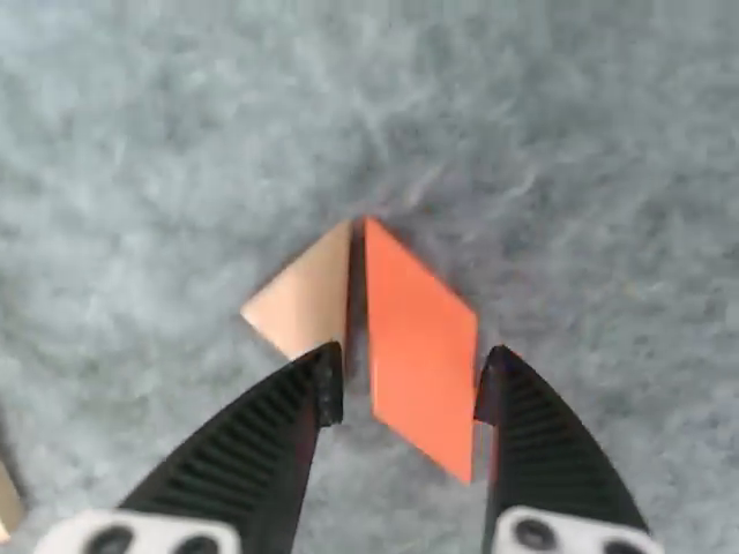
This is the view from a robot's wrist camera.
Who's closer to the camera, point 426,496 or the tan triangle @ 301,301? -> The tan triangle @ 301,301
I'd like the distance from the camera to point 367,492. (in centimetres) -> About 14.7 cm
How far away from the viewer does point 634,466 sit? (in centimetres) -> About 14.5 cm
So how far away from us is point 296,94 in this picture? (in centimetres) -> About 11.4 cm
Please report the distance between the lens and point 184,454. (in centimetres) -> About 8.8 cm
Depth estimate for point 326,299, please. (in centimetres) -> About 12.3 cm
Give me the range from the camera to point 289,377. (in centimetres) -> About 10.8 cm
Estimate the distance that separates point 634,466 and the tan triangle @ 301,301. (in centimetres) -> About 10.3 cm
